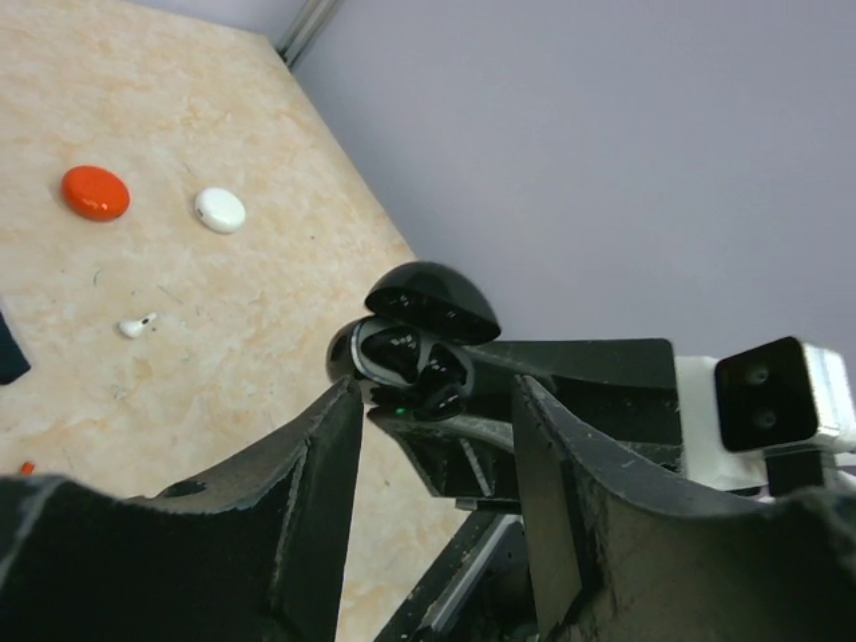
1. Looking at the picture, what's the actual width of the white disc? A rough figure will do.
5 centimetres
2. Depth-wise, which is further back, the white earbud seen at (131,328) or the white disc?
the white disc
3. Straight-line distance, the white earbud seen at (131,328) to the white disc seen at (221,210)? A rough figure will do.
16 centimetres
